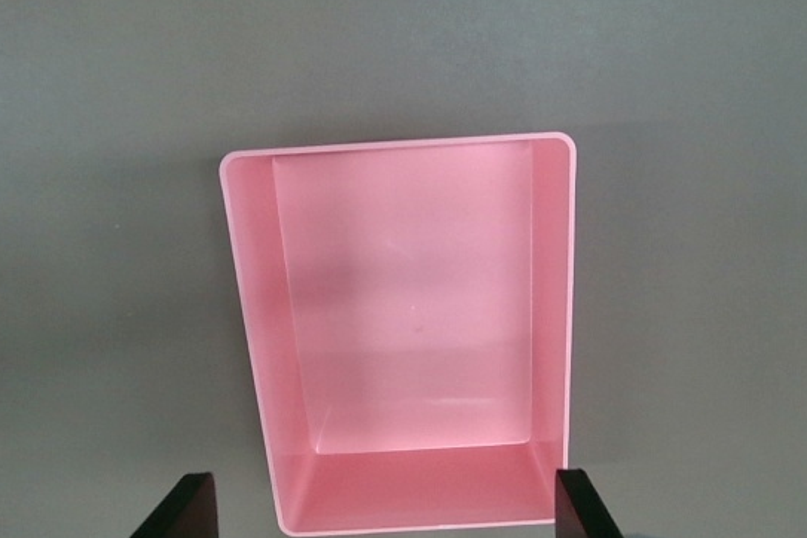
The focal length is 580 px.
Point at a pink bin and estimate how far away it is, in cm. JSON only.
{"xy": [406, 268], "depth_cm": 51.4}
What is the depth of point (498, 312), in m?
0.527
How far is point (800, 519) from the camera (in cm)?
60.4
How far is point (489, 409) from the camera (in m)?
0.558
